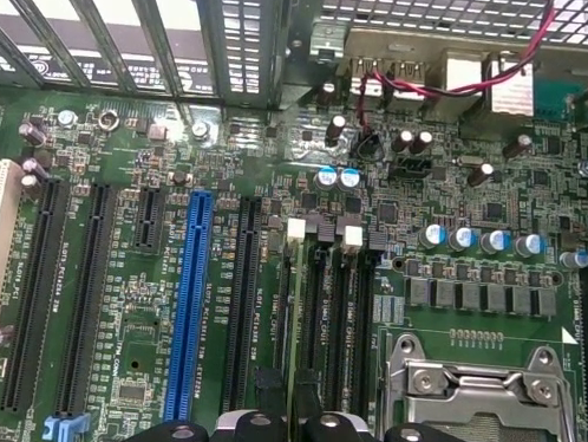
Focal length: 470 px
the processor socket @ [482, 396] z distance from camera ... 18.3 centimeters
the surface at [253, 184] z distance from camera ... 19.9 centimeters
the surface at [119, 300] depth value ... 18.5 centimeters
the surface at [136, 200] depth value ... 19.4 centimeters
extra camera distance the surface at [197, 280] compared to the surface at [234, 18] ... 4.2 centimeters
